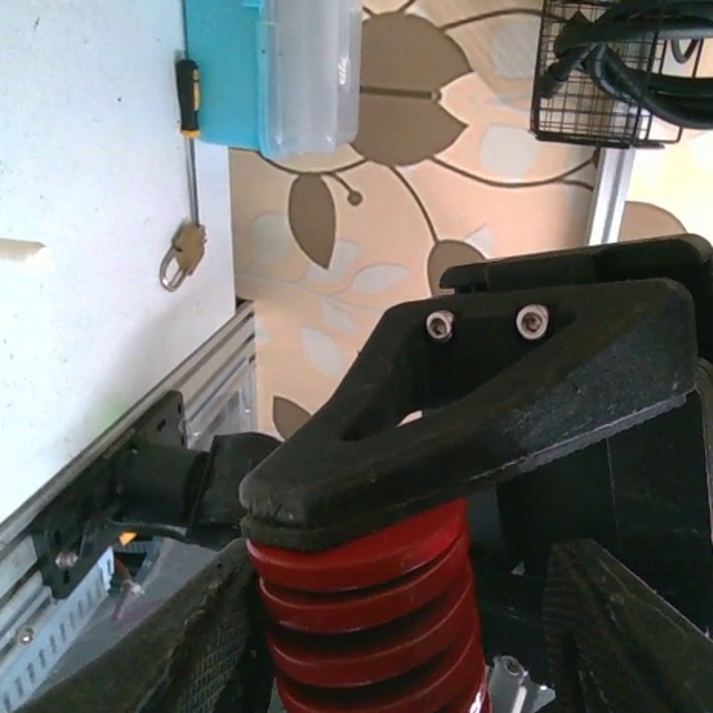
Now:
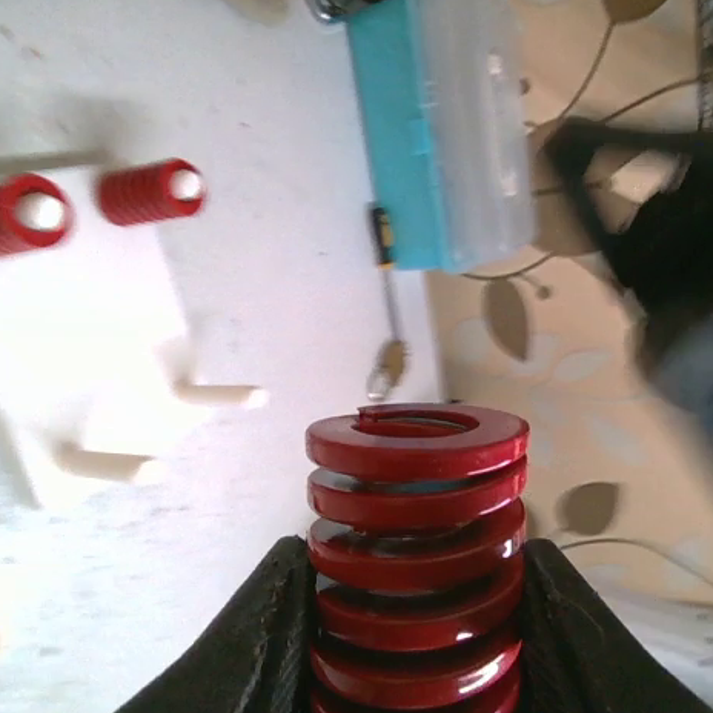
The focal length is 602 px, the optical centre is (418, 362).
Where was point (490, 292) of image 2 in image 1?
[298, 188]
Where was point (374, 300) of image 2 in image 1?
[173, 170]
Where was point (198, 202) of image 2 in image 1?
out of view
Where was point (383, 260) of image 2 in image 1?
[188, 125]
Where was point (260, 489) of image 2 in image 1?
[22, 375]
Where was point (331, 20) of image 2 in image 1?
out of view
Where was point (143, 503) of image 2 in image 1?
out of view
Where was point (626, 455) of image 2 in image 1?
hidden
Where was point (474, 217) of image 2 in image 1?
[301, 98]
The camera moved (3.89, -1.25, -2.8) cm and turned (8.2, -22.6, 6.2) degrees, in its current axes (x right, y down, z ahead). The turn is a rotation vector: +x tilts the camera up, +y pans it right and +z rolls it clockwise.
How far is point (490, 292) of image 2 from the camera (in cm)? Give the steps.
Match in image 1: (298, 188)
Lens distortion: small
With the camera's turn undone = (298, 188) rotated by (-8.2, 22.6, -6.2) degrees = (525, 280)
Disparity in x = 525 − 490 = 35 px
Pixels from centre = 525 − 418 = 107 px
Depth = (focal length × move right − pixels from centre × move ahead) ÷ disparity = (602 × 3.89 − 107 × (-2.8)) ÷ 35 = (2341.78 − (-299.6)) ÷ 35 = 2641.38 ÷ 35 = 75.5 cm
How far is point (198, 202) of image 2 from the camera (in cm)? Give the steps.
Match in image 1: out of view, so can't triangulate
Estimated depth ≈ 31.8 cm
